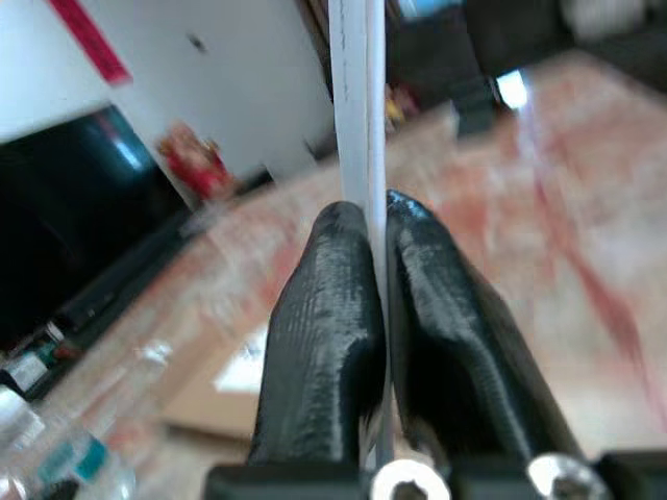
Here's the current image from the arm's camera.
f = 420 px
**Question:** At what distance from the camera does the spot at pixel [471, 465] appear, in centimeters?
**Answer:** Around 5.9 centimeters.

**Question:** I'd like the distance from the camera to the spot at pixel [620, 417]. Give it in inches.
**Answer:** Around 8.6 inches.

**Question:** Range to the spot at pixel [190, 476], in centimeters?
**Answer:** Around 34.4 centimeters.

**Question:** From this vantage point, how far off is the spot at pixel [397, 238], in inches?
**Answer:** Around 2.8 inches.

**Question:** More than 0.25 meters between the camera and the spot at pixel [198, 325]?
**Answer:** Yes.

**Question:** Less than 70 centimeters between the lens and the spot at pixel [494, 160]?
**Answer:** Yes.

